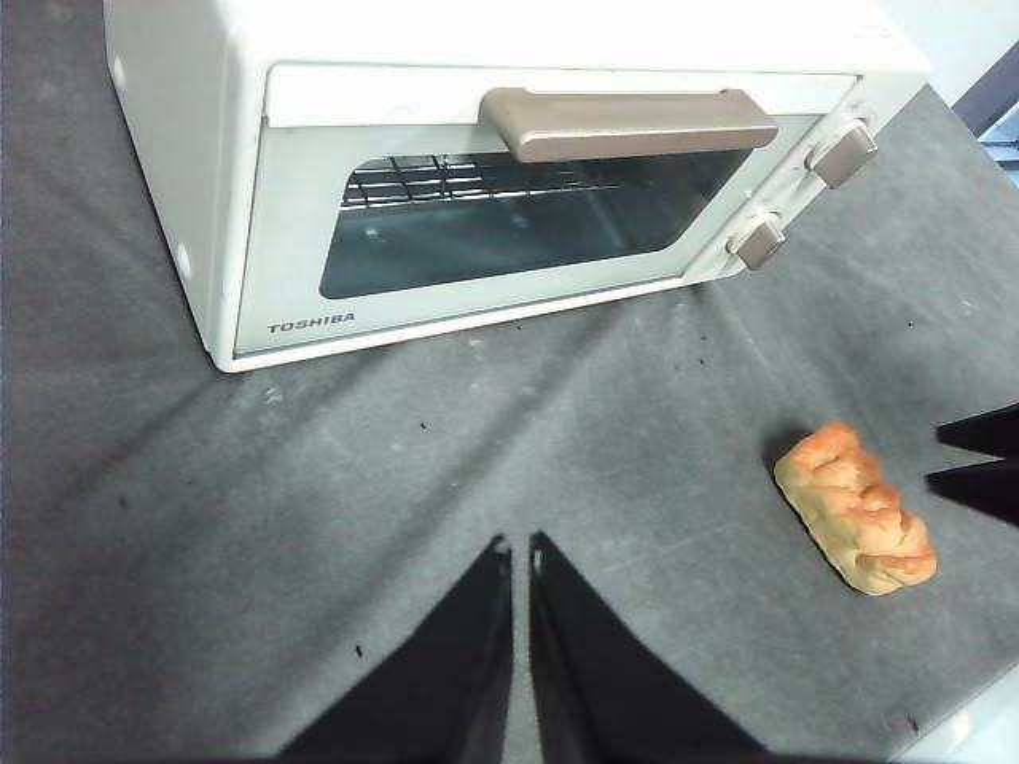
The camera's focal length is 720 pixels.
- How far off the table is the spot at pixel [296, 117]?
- 18.0 cm.
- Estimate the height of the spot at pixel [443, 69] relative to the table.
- 19.9 cm.
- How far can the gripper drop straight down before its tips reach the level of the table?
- 22.3 cm.
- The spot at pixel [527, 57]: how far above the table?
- 20.4 cm.
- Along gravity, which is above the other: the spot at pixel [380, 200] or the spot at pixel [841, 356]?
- The spot at pixel [380, 200].
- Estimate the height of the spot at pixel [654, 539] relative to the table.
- 0.0 cm.
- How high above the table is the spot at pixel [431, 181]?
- 3.7 cm.
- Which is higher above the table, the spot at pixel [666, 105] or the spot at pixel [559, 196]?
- The spot at pixel [666, 105].
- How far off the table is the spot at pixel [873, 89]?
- 19.3 cm.
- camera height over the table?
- 33.9 cm.
